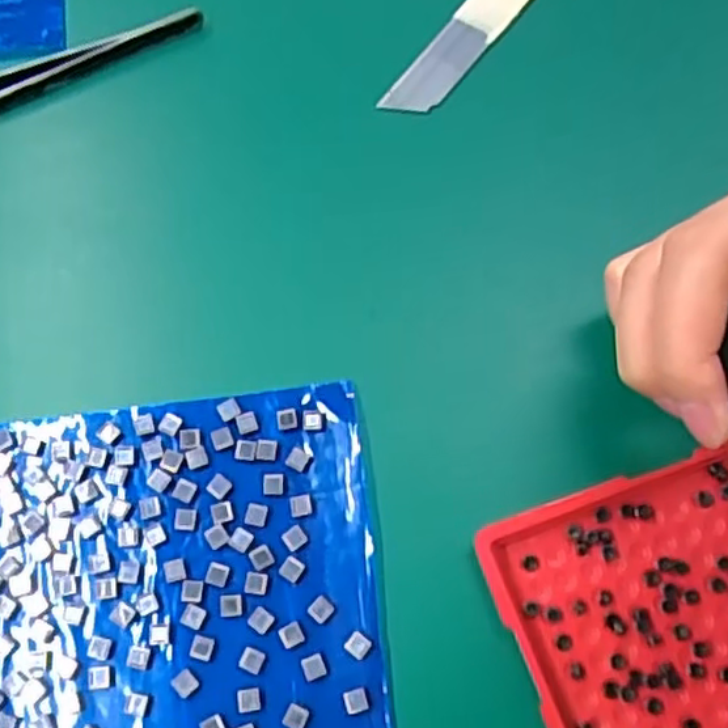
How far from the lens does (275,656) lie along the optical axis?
23.2cm

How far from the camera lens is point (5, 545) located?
0.246m

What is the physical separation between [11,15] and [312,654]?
264 mm

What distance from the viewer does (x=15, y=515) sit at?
250 millimetres

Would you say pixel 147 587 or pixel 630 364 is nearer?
pixel 630 364

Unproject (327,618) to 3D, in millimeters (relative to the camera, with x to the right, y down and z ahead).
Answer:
(-11, 75, 234)

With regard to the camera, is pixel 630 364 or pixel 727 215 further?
pixel 630 364

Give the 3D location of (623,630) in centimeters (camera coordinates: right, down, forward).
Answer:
(7.5, 7.7, 23.0)

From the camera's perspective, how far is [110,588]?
0.240 m

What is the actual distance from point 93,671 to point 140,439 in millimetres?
71

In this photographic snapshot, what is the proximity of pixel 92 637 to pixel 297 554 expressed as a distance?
6.5cm

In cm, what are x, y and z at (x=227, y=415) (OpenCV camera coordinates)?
(-4.4, 1.7, 25.7)

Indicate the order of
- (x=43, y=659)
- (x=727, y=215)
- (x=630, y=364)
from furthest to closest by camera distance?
(x=43, y=659) → (x=630, y=364) → (x=727, y=215)

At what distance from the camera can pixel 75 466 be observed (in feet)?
0.834

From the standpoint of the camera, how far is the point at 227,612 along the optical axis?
0.776ft

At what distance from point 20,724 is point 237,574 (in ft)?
0.247

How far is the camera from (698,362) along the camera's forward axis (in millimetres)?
189

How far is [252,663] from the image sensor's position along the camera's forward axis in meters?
0.231

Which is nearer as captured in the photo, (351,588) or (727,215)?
(727,215)

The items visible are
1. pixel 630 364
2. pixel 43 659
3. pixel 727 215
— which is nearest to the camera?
pixel 727 215

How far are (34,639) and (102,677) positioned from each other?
24 millimetres

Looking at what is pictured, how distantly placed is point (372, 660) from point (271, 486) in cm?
6.0

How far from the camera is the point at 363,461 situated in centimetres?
24.9
